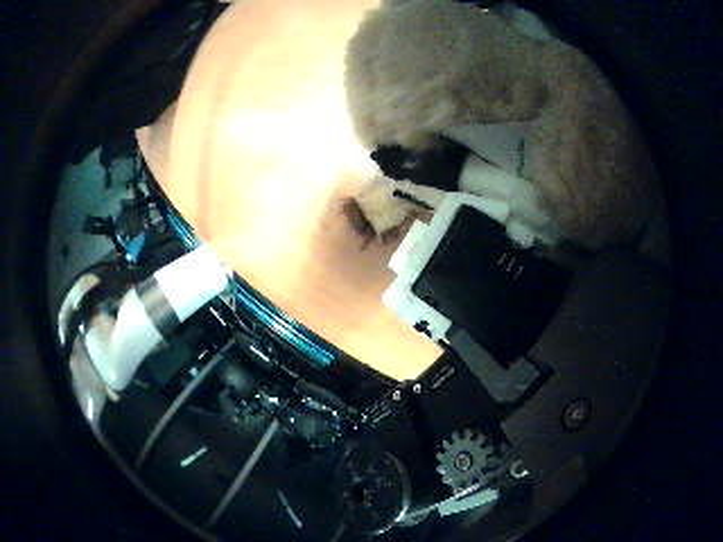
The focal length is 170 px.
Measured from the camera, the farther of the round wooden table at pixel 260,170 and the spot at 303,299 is the spot at 303,299.
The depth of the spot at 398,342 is 0.16 m.
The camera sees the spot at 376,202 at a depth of 0.10 m.
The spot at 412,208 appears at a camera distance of 0.10 m.
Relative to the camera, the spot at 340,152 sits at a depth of 0.09 m.
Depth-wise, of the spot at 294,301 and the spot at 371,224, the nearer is the spot at 371,224.
